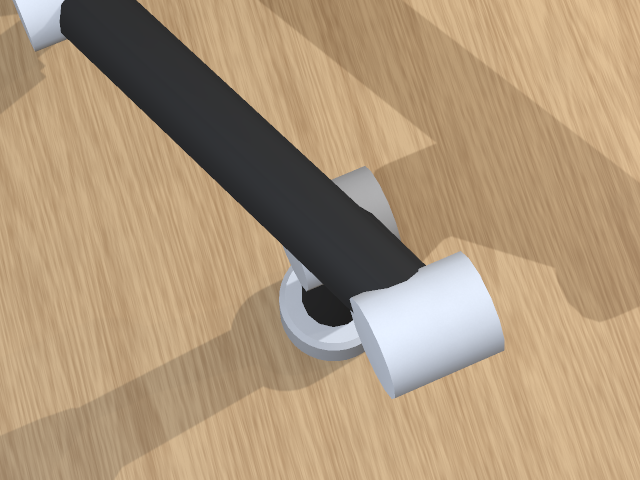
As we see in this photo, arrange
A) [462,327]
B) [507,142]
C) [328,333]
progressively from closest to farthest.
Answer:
[462,327], [328,333], [507,142]

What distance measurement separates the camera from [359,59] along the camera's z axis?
1284mm

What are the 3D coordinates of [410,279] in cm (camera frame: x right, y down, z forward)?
(4.6, 2.0, 88.6)

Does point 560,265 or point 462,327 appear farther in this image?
point 560,265

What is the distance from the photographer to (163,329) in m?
1.215

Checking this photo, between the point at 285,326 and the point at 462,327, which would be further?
the point at 285,326

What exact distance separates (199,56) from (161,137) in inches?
2.75

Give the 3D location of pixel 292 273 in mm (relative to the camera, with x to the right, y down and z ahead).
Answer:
(-19, 23, 1192)

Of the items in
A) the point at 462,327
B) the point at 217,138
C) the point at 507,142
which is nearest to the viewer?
the point at 462,327

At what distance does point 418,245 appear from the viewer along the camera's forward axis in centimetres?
123.6

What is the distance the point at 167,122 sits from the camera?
952mm

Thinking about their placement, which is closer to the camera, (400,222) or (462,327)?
(462,327)

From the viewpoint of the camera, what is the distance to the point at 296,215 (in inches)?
35.83

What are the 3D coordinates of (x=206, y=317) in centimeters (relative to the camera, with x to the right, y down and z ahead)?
(-7.9, 5.4, 121.8)

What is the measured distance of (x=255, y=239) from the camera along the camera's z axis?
4.059ft

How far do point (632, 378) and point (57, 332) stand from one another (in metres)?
0.401

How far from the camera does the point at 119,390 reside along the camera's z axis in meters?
1.200

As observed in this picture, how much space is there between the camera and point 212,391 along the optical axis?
1200 millimetres

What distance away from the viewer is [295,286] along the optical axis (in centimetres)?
118.9

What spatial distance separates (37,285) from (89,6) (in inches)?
12.09

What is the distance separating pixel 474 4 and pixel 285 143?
1.338ft

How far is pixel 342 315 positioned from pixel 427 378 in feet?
0.915
